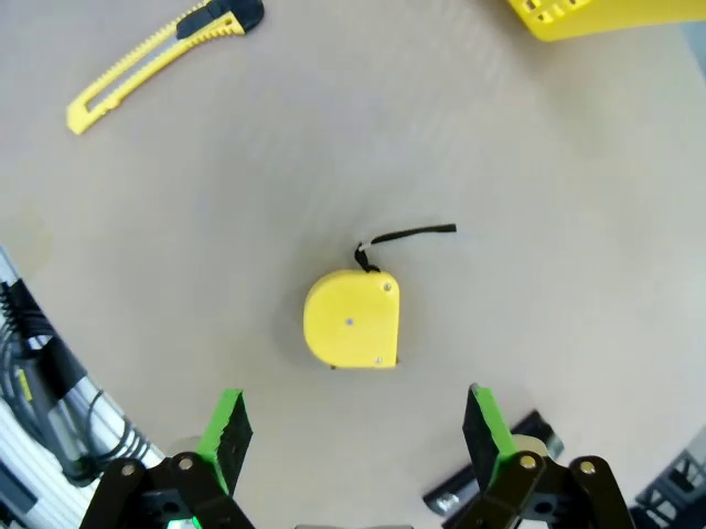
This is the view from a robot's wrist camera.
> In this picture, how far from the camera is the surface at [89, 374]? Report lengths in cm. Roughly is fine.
24 cm
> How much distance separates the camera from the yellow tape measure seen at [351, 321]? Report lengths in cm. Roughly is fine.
23 cm
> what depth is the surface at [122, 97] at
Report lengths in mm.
207 mm
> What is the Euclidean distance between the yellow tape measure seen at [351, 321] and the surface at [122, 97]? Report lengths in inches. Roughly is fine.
8 in
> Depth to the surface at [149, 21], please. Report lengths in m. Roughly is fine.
0.20 m
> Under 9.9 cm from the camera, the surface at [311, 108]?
nope
